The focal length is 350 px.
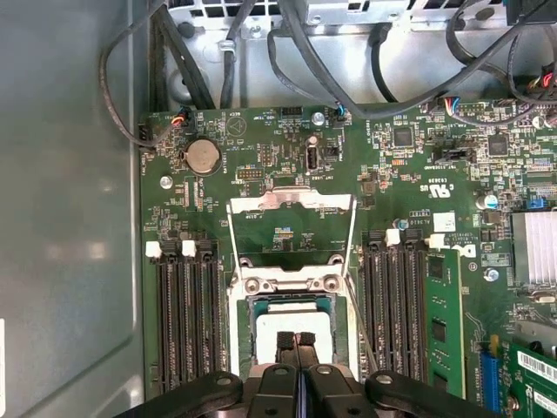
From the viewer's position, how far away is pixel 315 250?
20.9 cm

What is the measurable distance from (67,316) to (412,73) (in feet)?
0.78

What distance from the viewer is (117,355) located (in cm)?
18.1

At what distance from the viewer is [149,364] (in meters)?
0.21

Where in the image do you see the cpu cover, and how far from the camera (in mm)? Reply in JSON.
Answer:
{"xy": [291, 201], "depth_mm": 209}

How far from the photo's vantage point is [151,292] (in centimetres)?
20.7

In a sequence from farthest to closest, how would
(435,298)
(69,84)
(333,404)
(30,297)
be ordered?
1. (435,298)
2. (69,84)
3. (30,297)
4. (333,404)

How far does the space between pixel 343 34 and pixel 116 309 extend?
0.22 m

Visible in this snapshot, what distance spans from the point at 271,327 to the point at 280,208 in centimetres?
7.0

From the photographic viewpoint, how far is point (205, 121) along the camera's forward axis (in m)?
0.21

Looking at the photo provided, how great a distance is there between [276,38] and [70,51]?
0.13 metres

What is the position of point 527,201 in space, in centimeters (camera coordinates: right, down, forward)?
(15.1, -0.7, 20.5)

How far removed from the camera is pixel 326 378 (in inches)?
4.26

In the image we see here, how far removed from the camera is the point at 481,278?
0.21 meters

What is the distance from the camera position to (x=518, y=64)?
0.22 m

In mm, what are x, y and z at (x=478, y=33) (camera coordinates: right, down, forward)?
(135, -120, 228)

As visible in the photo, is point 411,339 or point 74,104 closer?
point 74,104

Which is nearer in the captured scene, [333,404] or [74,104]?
[333,404]
